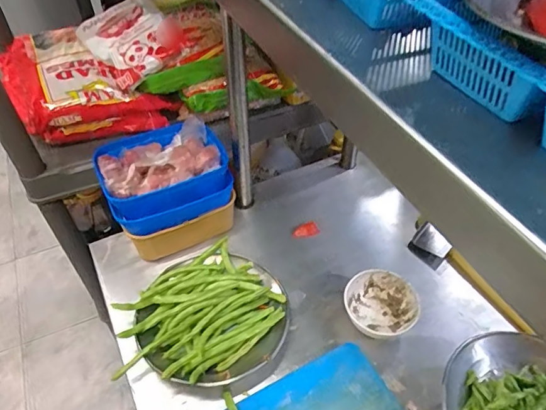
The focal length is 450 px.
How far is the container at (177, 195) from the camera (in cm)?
76.5
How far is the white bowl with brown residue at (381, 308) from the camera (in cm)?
69.3
